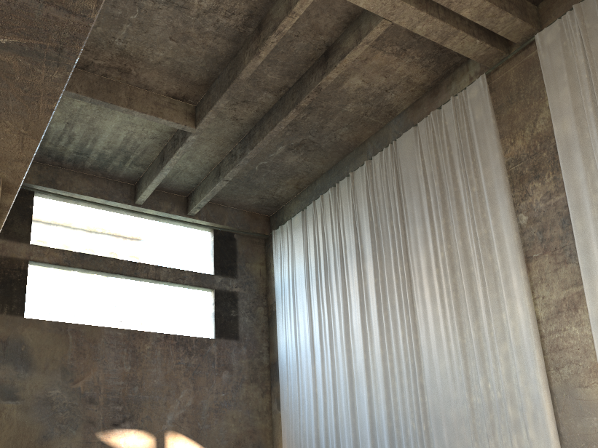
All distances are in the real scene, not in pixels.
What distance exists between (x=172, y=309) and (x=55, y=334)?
29.1 metres

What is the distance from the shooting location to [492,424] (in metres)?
10.3

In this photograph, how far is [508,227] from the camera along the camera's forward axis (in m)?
10.9

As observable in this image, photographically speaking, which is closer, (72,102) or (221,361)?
(72,102)

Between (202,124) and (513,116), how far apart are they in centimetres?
600

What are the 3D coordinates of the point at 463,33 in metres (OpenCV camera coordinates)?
(2.80, -3.22, 11.47)

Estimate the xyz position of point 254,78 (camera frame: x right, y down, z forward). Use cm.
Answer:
(-88, -284, 1307)

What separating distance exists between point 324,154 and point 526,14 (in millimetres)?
5698

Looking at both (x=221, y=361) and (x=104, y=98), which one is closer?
(x=104, y=98)

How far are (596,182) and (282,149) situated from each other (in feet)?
24.7

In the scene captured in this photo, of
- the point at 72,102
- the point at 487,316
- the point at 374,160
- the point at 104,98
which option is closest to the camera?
the point at 487,316

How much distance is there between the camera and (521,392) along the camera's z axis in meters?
9.93

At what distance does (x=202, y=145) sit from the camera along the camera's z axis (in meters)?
15.1

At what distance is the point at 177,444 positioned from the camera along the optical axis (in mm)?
14700

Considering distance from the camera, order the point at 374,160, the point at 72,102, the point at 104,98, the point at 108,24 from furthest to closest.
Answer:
the point at 374,160 > the point at 72,102 > the point at 104,98 > the point at 108,24

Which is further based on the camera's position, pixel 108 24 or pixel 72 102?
pixel 72 102

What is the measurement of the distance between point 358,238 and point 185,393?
570 centimetres

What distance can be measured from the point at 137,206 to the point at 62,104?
11.8ft

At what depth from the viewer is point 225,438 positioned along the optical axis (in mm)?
15419

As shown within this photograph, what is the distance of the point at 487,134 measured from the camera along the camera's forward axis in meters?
11.9

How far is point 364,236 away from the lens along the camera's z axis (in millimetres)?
14338

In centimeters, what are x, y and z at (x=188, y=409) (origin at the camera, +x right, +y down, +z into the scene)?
(-271, 452, 1521)

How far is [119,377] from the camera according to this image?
1462 cm
